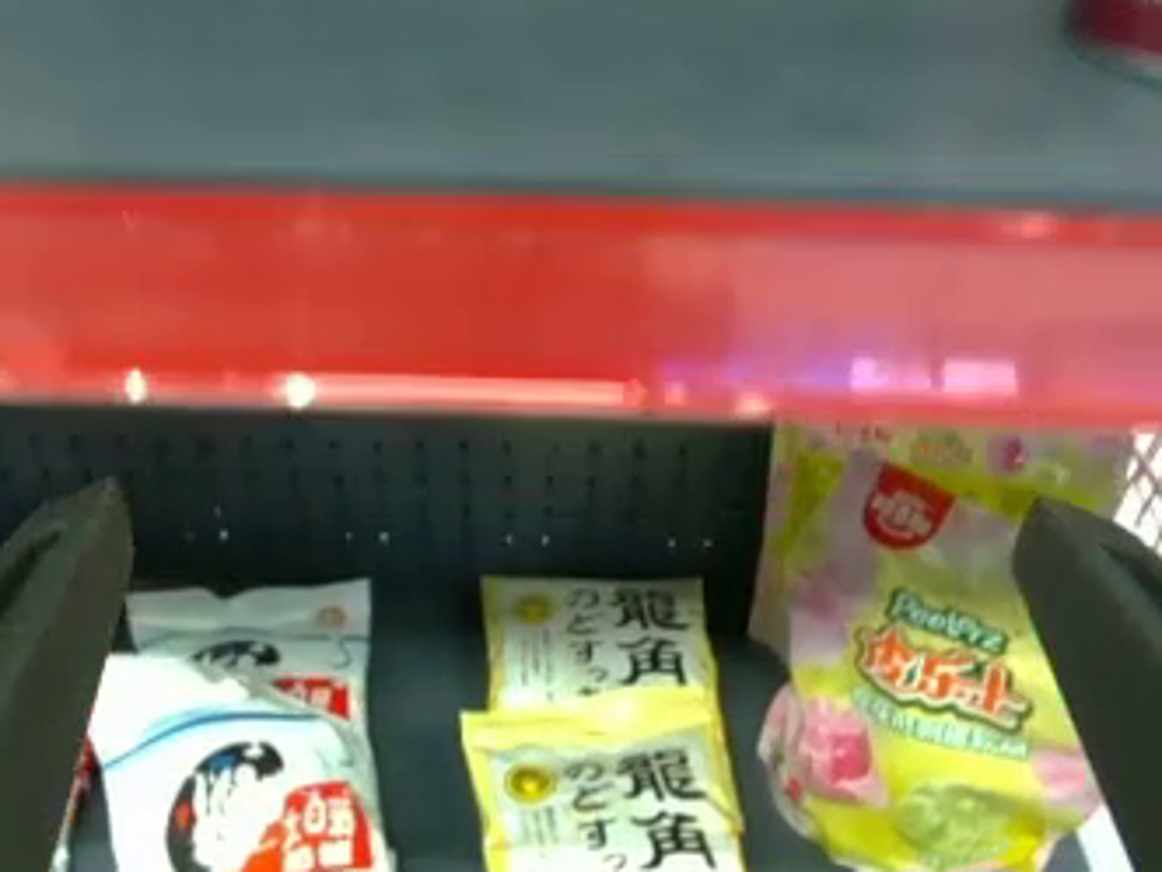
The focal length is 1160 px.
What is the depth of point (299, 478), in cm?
63.2
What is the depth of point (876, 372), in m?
0.212
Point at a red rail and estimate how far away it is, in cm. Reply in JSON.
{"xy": [498, 299], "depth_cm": 21.0}
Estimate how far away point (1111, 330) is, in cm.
20.8
